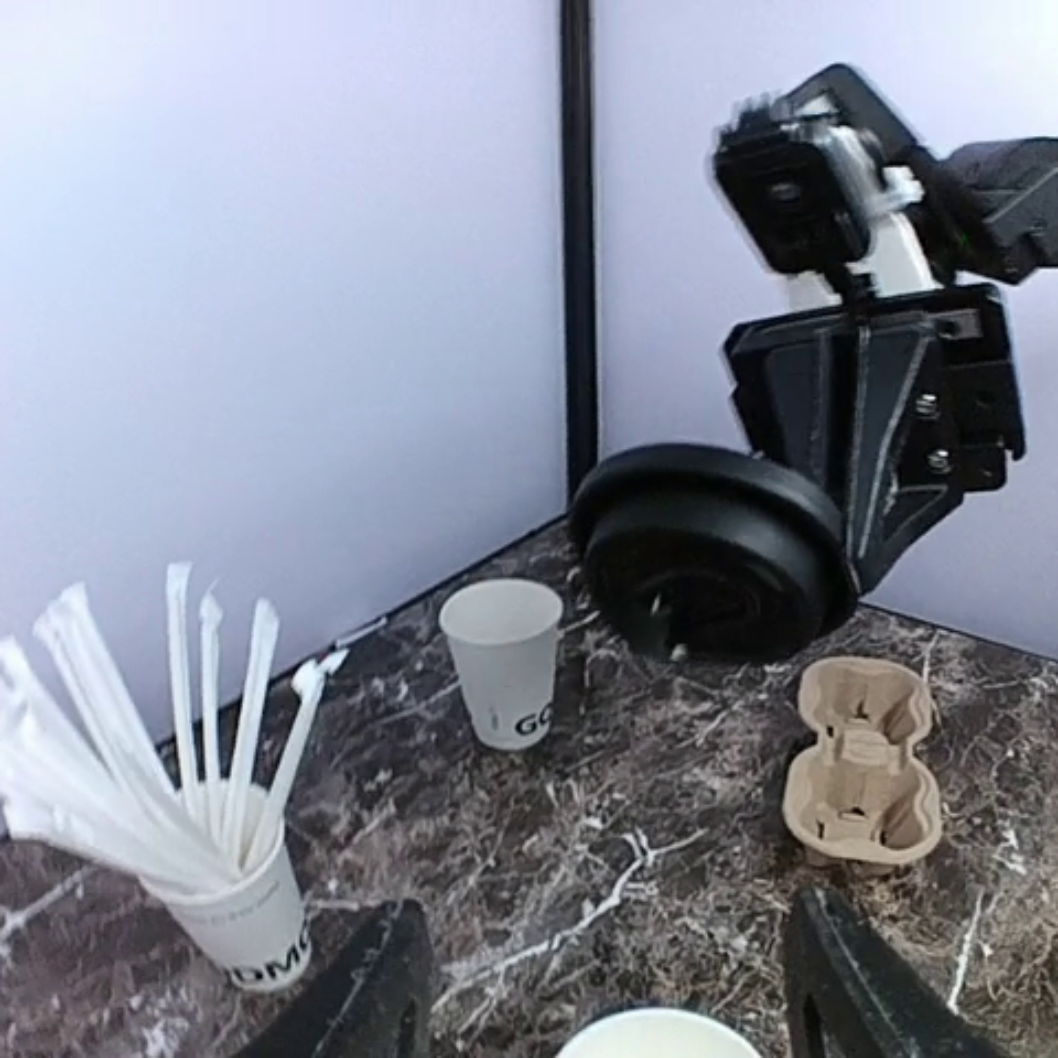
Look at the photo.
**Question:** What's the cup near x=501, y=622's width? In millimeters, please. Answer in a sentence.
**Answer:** From the image, the width of the cup near x=501, y=622 is estimated at 73mm.

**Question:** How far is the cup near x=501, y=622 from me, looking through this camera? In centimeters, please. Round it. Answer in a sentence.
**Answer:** The camera sees the cup near x=501, y=622 at a depth of 53cm.

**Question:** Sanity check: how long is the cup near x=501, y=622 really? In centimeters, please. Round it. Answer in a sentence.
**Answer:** Measured along its longest side, the cup near x=501, y=622 is about 13cm.

